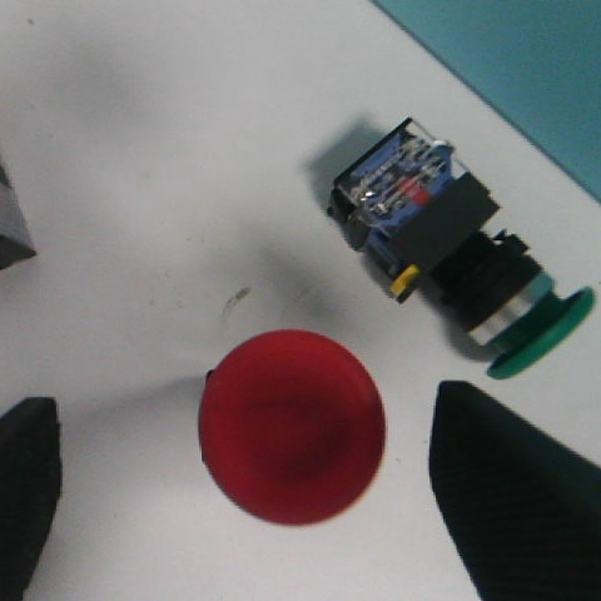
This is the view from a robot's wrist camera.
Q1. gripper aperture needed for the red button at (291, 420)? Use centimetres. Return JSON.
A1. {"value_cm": 3.9}

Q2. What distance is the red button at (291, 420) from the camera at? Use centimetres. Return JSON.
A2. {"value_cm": 12.9}

